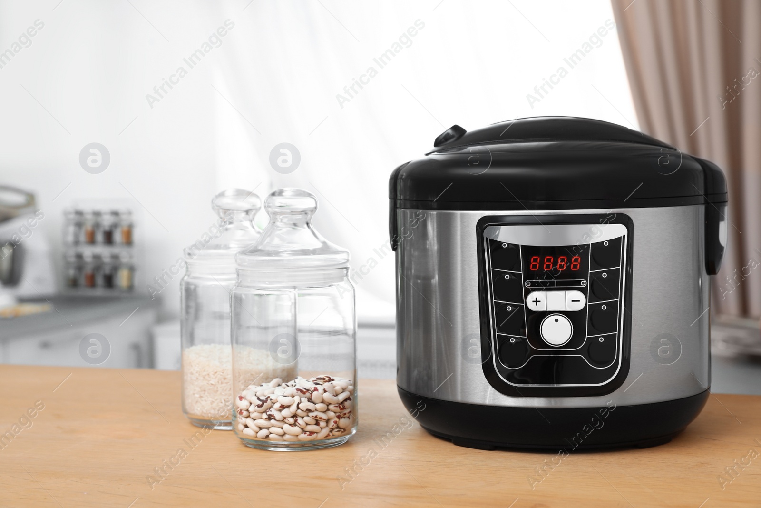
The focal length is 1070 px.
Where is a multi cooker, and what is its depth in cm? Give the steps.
Position in the image: (555, 283)
Edge pixels: (441, 436), (660, 142)
Span in the image = sqrt((660 - 441)**2 + (436 - 142)**2) = 367 px
Actual span ~ 29.2 cm
Distance from the camera = focal length * actual span / span in the image = 1070 * 29.2 / 367 = 85.1 cm
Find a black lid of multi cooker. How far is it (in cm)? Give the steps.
Position in the image: (553, 169)
Edge pixels: (395, 169), (720, 169)
Span in the image = 720 - 395 = 325 px
Actual span ~ 25.7 cm
Distance from the camera = focal length * actual span / span in the image = 1070 * 25.7 / 325 = 84.6 cm
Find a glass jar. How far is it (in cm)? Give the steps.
Position in the image: (294, 335)
Edge pixels: (289, 189), (296, 449)
Span in the image = sqrt((296 - 289)**2 + (449 - 189)**2) = 260 px
Actual span ~ 22.1 cm
Distance from the camera = focal length * actual span / span in the image = 1070 * 22.1 / 260 = 91.0 cm
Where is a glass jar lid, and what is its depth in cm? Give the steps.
Position in the image: (291, 240)
Edge pixels: (276, 279), (309, 192)
Span in the image = sqrt((309 - 276)**2 + (279 - 192)**2) = 93 px
Actual span ~ 7.8 cm
Distance from the camera = focal length * actual span / span in the image = 1070 * 7.8 / 93 = 89.7 cm
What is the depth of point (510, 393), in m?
0.853
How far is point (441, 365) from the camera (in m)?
0.879
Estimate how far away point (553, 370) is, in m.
0.847
